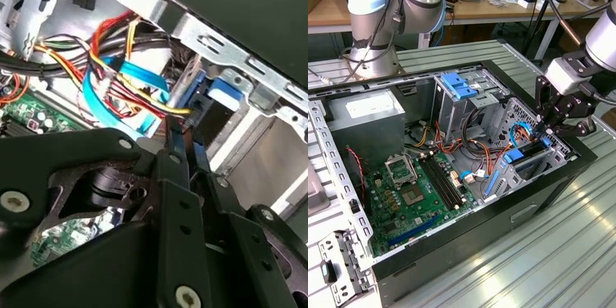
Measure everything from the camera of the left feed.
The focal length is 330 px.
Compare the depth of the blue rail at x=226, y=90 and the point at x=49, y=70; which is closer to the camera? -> Should be the blue rail at x=226, y=90.
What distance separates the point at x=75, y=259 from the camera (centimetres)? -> About 7.1 centimetres.
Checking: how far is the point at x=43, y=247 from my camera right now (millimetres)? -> About 417 millimetres.
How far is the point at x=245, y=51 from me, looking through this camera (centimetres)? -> Its depth is about 14.8 centimetres.
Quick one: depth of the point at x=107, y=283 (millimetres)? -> Its depth is about 69 millimetres.
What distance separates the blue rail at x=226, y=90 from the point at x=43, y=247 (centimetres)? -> That's roughly 34.5 centimetres.
